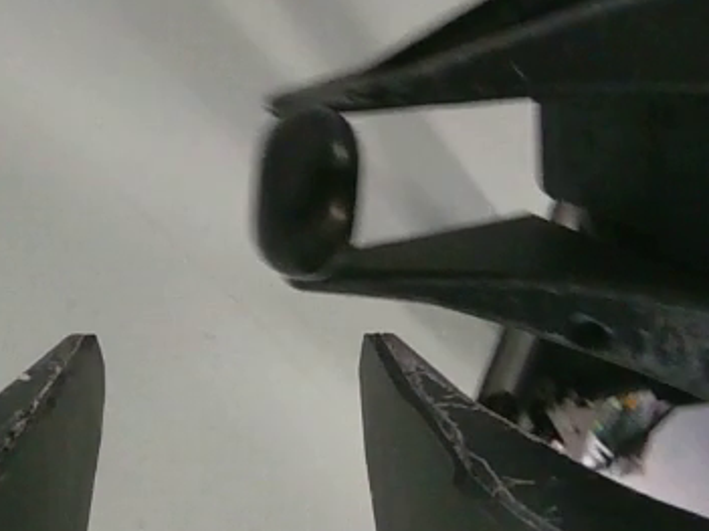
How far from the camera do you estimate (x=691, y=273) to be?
0.208 meters

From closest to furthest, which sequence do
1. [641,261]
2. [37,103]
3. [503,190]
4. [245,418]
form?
1. [641,261]
2. [37,103]
3. [245,418]
4. [503,190]

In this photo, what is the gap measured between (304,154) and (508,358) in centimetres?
48.4

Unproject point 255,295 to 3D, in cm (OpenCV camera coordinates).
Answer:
(-6.0, 1.8, 50.7)

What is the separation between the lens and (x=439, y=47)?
239 millimetres

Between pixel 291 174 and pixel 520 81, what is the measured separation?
0.056 metres

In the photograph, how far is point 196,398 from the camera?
0.460 metres

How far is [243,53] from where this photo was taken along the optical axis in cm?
55.7

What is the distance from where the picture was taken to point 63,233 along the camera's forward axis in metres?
0.431

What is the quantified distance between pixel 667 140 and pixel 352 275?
0.080m

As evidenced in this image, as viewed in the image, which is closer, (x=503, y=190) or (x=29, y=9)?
(x=29, y=9)

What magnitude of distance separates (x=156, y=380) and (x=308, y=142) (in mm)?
285

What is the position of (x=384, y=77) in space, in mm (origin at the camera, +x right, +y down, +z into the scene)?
(6, -45, 209)

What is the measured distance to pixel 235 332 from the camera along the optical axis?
1.607 feet

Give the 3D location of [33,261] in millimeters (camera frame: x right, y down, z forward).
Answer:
(-160, -2, 415)

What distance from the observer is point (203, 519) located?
443 millimetres

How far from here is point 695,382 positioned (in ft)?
0.636

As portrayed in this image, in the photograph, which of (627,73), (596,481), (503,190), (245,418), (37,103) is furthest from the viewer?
(503,190)

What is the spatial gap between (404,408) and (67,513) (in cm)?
4.9

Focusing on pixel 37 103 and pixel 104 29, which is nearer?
pixel 37 103

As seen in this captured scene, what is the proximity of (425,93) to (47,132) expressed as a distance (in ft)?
0.971

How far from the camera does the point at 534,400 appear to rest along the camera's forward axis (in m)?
0.645

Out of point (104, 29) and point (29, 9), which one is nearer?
point (29, 9)
